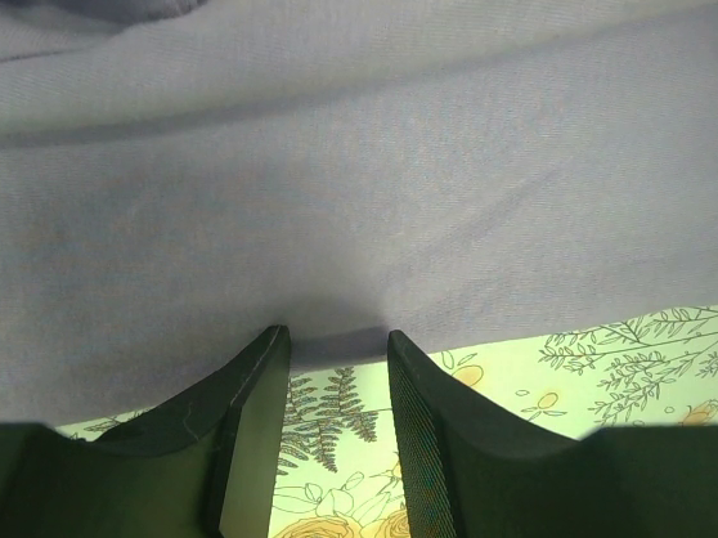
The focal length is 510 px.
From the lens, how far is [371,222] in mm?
142

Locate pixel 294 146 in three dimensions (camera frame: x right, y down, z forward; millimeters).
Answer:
(-16, -30, 125)

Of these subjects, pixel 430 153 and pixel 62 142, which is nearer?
pixel 62 142

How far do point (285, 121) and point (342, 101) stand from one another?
0.015 meters

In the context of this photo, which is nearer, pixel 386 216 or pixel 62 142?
pixel 62 142

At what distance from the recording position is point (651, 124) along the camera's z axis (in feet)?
0.501

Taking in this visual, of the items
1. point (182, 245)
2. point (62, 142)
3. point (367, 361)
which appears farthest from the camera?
point (367, 361)

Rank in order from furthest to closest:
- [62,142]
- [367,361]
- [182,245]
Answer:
[367,361]
[182,245]
[62,142]

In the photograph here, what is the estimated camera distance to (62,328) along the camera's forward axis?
0.421ft

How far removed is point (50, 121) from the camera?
105 mm

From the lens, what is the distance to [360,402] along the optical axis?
173mm

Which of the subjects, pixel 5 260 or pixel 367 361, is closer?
pixel 5 260

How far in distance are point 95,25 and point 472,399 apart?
0.331ft

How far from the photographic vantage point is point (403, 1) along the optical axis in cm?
11.3

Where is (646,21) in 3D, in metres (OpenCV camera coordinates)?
(0.076, -0.065, 0.135)

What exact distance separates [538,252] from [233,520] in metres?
0.125

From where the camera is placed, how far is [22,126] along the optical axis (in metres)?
0.104

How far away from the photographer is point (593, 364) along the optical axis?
197 millimetres

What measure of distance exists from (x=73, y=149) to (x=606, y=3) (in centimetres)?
13.1

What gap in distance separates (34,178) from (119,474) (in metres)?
0.094

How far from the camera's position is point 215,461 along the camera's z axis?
6.4 centimetres

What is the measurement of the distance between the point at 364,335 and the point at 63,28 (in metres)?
0.111

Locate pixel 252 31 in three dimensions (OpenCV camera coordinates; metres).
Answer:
(-0.023, -0.051, 0.108)
